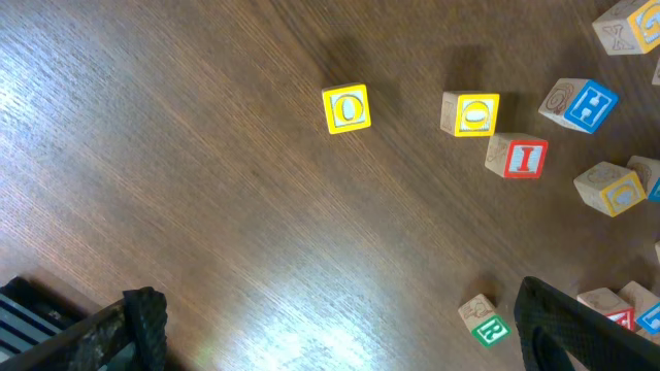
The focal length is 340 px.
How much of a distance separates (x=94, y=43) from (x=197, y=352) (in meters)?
0.298

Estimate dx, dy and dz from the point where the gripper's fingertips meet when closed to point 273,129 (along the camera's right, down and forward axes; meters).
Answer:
(-0.044, -0.079, 0.173)

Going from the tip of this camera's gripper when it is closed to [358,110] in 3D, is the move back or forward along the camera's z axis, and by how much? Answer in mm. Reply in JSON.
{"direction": "forward", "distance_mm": 141}

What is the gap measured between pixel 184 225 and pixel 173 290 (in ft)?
0.234

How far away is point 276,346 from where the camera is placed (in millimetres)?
346

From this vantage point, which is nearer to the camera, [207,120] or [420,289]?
[207,120]

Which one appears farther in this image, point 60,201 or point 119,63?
point 60,201

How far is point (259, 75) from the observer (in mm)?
254

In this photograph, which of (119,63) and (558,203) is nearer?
(119,63)

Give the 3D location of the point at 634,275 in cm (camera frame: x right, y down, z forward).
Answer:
(30.7, 9.0, 33.4)

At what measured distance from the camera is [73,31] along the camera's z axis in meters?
0.239

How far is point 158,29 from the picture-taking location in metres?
0.241

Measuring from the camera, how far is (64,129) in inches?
10.30

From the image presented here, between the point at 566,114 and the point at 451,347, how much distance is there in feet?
0.841

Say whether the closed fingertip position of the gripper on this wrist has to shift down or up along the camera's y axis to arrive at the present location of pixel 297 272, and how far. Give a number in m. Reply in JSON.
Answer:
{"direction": "down", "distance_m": 0.048}

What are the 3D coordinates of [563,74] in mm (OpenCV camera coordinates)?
(185, -89, 263)

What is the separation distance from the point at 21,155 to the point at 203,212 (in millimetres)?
149

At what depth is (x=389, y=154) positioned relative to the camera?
0.280 m

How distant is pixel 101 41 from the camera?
0.242 metres

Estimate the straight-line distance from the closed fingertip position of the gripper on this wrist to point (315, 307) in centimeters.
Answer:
25.1

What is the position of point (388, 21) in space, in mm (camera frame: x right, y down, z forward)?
(43, -122, 245)

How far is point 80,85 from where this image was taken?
25.1 centimetres

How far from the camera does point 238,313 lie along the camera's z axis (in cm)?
32.9

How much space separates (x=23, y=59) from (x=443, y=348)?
453mm

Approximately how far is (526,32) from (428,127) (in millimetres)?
99
